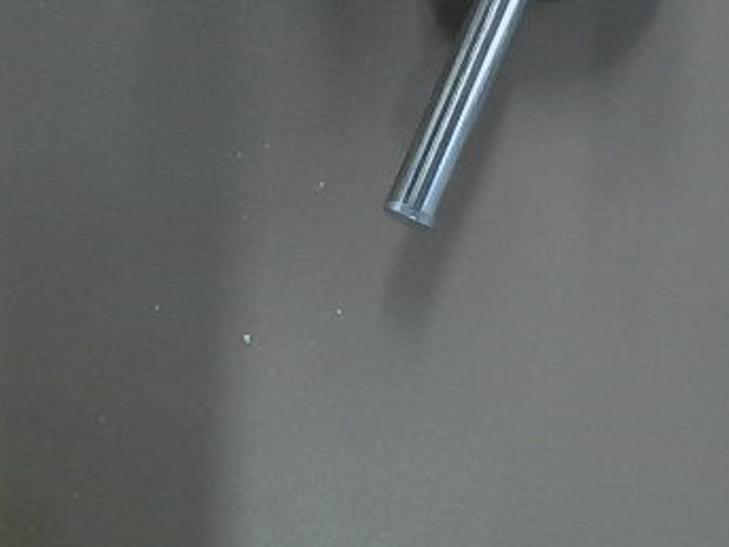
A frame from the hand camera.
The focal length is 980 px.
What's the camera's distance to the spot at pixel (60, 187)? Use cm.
About 38.7 cm.
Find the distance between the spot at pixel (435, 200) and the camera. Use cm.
About 33.1 cm.
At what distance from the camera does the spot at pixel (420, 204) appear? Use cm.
About 32.8 cm.
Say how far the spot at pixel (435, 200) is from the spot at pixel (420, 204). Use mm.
About 6 mm.
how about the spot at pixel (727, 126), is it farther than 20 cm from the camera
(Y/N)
Y.
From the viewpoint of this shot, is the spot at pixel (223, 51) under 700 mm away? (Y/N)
Y.
